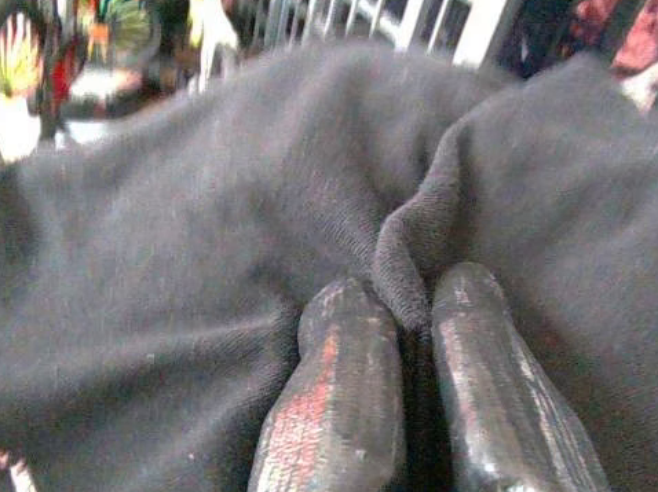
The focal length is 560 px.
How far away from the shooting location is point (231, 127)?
0.12m

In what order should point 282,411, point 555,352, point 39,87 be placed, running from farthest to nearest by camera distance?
point 39,87, point 555,352, point 282,411

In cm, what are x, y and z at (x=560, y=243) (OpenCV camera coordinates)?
(4.5, -0.1, 10.6)

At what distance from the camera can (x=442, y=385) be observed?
0.07 metres

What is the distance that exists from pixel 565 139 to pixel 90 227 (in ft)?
0.35

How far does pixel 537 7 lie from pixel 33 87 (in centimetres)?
92.5

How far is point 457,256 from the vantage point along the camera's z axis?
105 millimetres

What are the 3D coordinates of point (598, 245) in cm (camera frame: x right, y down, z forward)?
(5.2, 0.0, 10.4)

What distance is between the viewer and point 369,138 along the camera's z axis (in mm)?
116

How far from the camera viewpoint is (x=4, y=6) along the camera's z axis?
0.94 meters

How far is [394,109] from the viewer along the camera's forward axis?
0.12 metres

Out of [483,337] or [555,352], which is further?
[555,352]

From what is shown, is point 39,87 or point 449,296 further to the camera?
point 39,87

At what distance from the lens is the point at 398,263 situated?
0.09 m

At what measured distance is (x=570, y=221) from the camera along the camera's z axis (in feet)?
0.35

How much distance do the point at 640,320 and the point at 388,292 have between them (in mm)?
47

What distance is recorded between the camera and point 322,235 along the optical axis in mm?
105

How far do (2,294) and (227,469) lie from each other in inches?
2.73

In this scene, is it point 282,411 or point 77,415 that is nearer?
point 282,411

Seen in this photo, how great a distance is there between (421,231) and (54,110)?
1243 mm

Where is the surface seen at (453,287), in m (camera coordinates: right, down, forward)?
(0.019, 0.006, 0.085)

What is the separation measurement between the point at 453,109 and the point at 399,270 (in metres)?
0.05

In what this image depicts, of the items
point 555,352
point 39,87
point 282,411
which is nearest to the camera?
point 282,411
